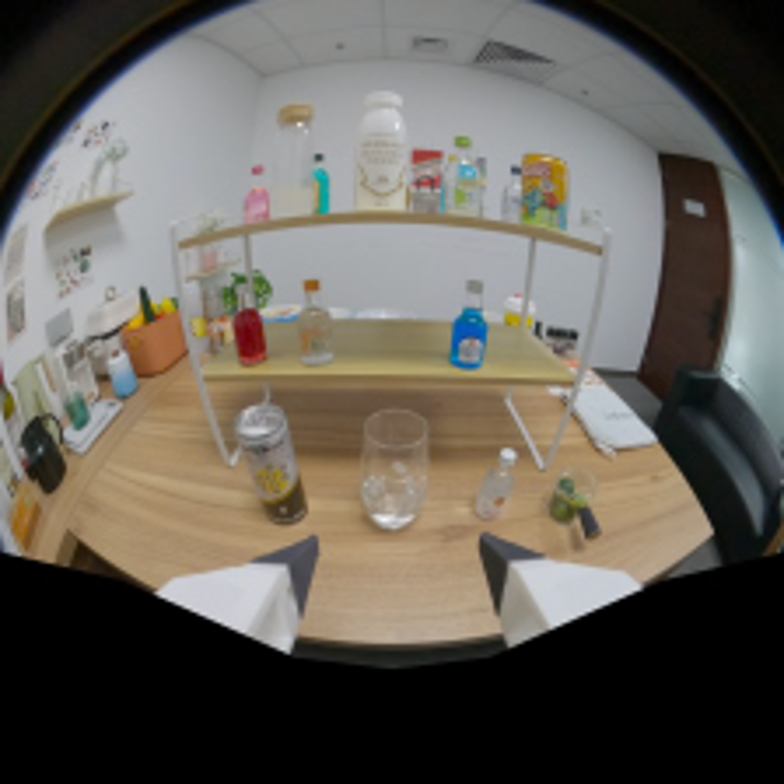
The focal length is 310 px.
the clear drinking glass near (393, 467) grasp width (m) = 0.06
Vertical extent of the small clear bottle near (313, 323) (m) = 0.25
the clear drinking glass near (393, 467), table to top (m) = 0.14
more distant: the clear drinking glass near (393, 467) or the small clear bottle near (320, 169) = small clear bottle
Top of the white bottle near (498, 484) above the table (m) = 0.10
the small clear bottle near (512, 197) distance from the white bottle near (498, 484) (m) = 0.37
